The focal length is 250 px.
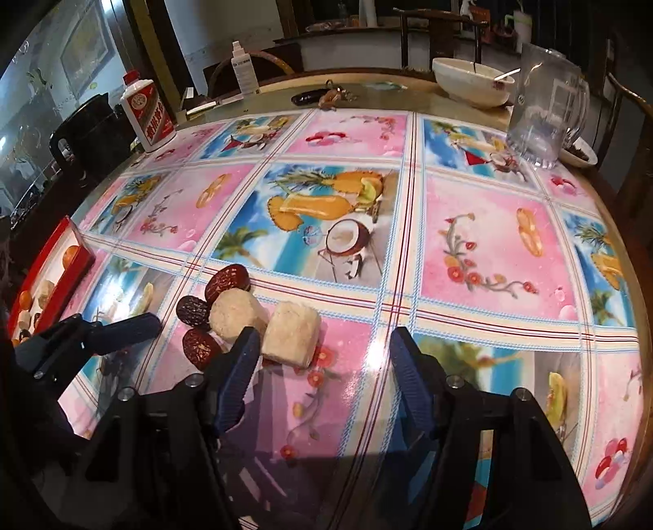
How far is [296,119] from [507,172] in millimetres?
279

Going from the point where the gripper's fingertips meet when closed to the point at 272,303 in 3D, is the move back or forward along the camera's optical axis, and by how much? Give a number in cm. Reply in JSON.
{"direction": "forward", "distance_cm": 2.1}

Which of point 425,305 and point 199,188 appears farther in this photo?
point 199,188

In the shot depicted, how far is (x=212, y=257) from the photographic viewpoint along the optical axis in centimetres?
17.9

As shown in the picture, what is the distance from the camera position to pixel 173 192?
0.825 ft

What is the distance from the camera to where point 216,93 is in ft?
4.495

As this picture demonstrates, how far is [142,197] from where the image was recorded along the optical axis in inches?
10.45

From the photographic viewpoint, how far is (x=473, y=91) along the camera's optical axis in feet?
1.014

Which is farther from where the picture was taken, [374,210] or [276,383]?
[374,210]

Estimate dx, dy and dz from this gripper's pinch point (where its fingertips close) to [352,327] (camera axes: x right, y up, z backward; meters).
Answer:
(0.015, 0.004, -0.005)

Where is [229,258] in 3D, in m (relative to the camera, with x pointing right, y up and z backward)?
(-0.069, 0.007, -0.176)

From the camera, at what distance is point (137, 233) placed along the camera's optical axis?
220 millimetres

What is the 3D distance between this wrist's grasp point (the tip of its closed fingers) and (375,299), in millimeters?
36

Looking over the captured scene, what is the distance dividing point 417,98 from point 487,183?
0.862 ft

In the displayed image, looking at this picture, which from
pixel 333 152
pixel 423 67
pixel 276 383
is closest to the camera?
pixel 276 383

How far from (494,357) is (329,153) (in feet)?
0.752

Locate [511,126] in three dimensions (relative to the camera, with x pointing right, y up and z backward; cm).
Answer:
(24.1, 18.3, -21.4)

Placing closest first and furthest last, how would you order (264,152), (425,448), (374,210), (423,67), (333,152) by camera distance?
(425,448) → (374,210) → (333,152) → (264,152) → (423,67)

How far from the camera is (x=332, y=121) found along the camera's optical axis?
28.9 cm

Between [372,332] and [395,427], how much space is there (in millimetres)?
53

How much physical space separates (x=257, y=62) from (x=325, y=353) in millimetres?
1690

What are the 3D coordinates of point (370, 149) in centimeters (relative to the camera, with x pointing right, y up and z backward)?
(4.8, 12.2, -23.4)

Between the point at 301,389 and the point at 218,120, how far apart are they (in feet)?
1.533

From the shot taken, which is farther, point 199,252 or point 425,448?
point 199,252

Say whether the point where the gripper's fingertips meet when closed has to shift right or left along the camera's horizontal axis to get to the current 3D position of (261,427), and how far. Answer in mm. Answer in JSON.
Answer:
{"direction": "left", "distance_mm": 33}

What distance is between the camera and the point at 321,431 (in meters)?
0.104

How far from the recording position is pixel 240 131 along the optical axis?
1.047 feet
